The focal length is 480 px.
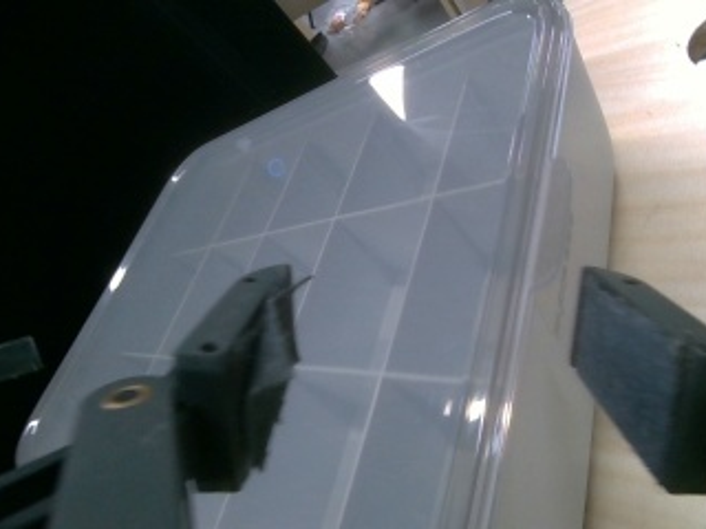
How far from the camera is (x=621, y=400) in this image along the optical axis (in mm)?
83

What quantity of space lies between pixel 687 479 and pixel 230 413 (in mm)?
72

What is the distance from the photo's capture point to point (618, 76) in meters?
0.246

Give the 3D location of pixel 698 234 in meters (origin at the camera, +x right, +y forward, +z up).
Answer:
(0.138, 0.181, 0.012)

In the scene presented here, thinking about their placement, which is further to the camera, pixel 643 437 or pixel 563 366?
pixel 563 366

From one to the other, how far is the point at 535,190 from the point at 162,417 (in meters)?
0.124

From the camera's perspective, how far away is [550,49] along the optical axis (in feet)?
0.582

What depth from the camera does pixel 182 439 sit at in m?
0.068

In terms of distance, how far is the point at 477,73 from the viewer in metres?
0.232

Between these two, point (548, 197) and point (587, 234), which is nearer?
point (548, 197)

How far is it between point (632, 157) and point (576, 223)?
0.080 metres

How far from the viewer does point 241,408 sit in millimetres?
78

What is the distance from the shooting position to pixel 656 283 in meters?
0.184

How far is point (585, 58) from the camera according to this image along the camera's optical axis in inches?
10.60

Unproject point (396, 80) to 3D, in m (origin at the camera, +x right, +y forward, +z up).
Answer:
(0.025, 0.271, 0.105)

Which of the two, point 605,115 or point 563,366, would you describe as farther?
point 605,115

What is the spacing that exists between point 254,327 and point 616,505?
0.494 feet

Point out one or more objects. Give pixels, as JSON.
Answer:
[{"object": "lid", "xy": [365, 221]}]
